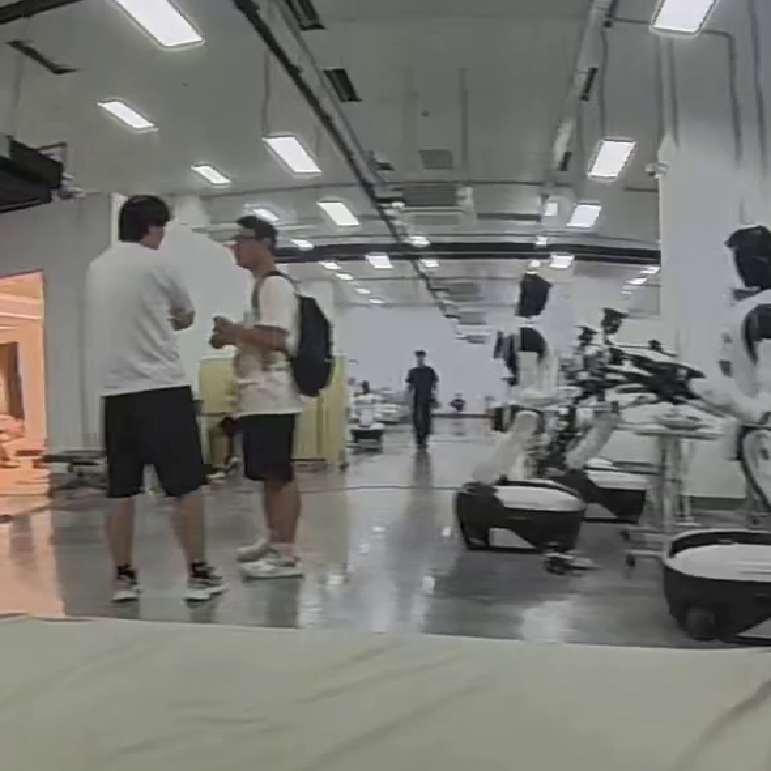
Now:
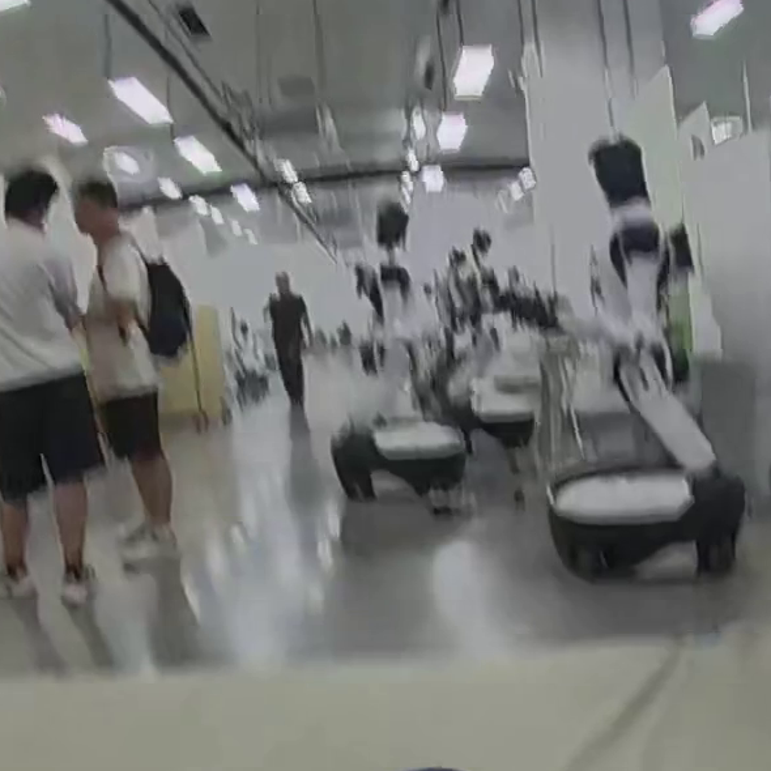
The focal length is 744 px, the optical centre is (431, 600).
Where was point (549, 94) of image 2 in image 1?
[684, 184]
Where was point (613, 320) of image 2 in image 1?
[741, 395]
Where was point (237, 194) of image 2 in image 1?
[370, 256]
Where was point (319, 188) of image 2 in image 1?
[450, 259]
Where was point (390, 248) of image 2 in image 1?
[527, 316]
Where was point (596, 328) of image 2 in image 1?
[725, 401]
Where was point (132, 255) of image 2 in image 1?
[286, 290]
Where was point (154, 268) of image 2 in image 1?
[306, 304]
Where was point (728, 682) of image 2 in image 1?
out of view
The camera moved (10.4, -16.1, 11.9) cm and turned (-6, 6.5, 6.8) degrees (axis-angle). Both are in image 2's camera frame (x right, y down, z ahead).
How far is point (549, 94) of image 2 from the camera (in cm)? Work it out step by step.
Match in image 1: (684, 184)
Lens distortion: too large to triangulate
Depth ≈ 516.7 cm
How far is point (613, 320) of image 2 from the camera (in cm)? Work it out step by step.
Match in image 1: (741, 395)
Lens distortion: too large to triangulate
Depth ≈ 231.8 cm
